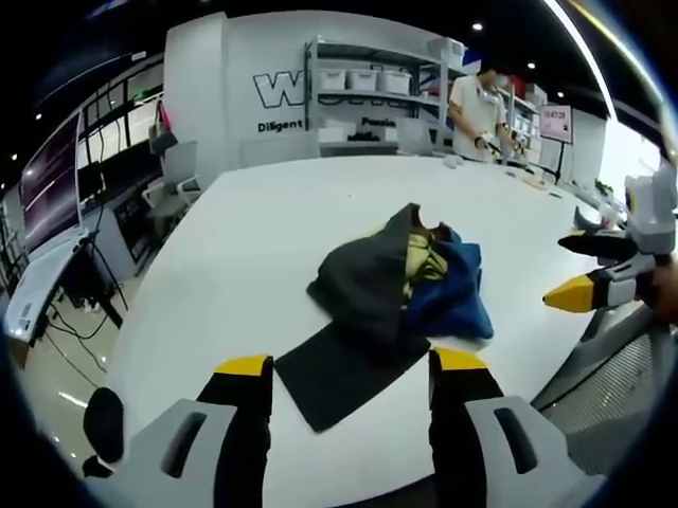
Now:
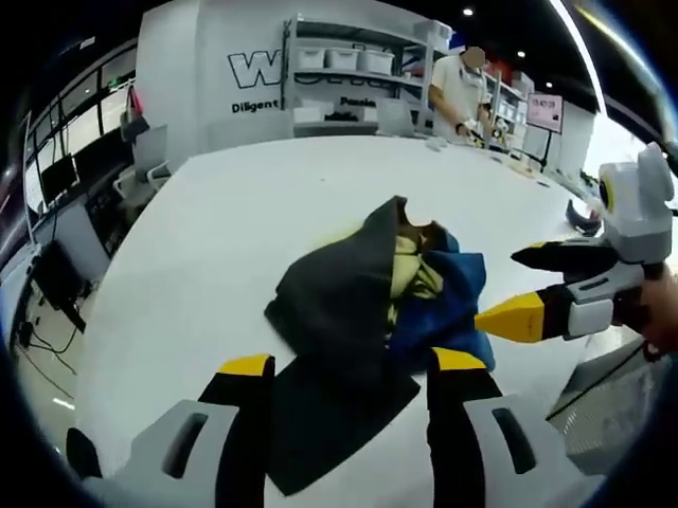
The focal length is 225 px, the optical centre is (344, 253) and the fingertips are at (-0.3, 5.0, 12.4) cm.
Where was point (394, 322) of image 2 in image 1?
[409, 296]
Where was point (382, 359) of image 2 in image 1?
[399, 323]
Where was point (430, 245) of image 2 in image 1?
[438, 238]
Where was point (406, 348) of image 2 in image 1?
[418, 313]
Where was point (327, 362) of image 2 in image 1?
[355, 325]
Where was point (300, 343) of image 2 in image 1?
[335, 310]
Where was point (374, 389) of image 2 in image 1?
[392, 346]
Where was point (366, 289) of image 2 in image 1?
[386, 271]
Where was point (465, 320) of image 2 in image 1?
[466, 293]
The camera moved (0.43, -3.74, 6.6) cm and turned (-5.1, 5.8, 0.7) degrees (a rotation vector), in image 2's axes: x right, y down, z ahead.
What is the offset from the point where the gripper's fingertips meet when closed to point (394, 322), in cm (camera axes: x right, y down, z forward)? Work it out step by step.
Same point in image 1: (409, 296)
Lens distortion: small
Without the rotation = (409, 296) rotated by (5.1, -5.8, -0.7) degrees = (385, 274)
Disparity in y = 274 - 322 = -48 px
Pixels from centre = 274 - 253 = 21 px
Depth = (focal length * move down - pixels from centre * move ahead) / disparity = (225 * (-3.74) - 21 * 6.6) / (-48) = (-841.5 - 138.6) / (-48) = -980.1 / (-48) = 20.4 cm
Right of the camera ≈ 4.8 cm
Down from the camera ≈ 6.5 cm
From the fingertips = (right, down, depth) - fingertips = (4.8, 6.5, 20.4) - (-0.3, 5.0, 12.4) = (5.1, 1.5, 8.0) cm
Would closing now pinch that exact spot? no
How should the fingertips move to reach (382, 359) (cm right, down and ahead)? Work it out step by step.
Same point in image 1: (399, 323)
Lens distortion: too large to triangulate
Depth by eye ≈ 16.1 cm
Right of the camera ≈ 3.1 cm
Down from the camera ≈ 8.3 cm
From the fingertips = (right, down, depth) - fingertips = (3.1, 8.3, 16.1) - (-0.3, 5.0, 12.4) = (3.4, 3.3, 3.7) cm
Would closing now pinch that exact spot? no
